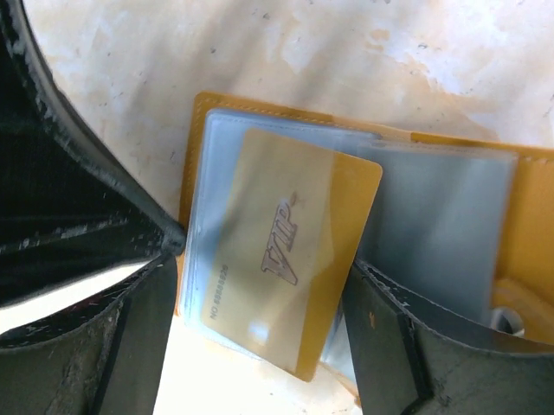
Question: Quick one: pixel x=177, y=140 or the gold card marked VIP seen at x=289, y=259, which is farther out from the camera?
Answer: Pixel x=177, y=140.

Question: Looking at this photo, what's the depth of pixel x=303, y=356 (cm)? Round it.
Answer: 13 cm.

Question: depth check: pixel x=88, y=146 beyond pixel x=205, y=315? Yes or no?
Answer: No.

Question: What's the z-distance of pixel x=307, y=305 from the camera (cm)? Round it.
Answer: 13 cm.

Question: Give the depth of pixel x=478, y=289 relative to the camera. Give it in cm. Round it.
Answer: 11 cm.

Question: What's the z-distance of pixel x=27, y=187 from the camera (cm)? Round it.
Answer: 10 cm.

